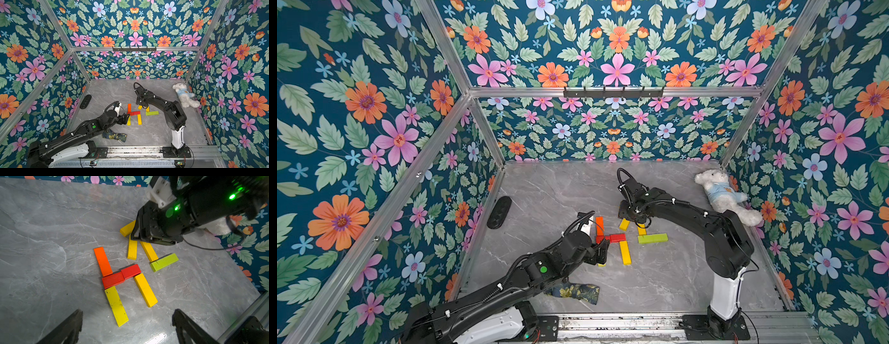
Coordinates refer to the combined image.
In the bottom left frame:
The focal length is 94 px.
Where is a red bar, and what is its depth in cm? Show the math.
Position in the image: (113, 280)
Edge pixels: (103, 283), (123, 276)
Apparent size = √((123 − 103)² + (283 − 276)²) = 21 px
True size ≈ 5.9 cm
Distance = focal length × true size / apparent size = 94 × 5.9 / 21 = 26.4 cm
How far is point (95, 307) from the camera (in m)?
0.238
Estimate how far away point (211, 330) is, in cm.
29.5
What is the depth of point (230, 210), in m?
0.109
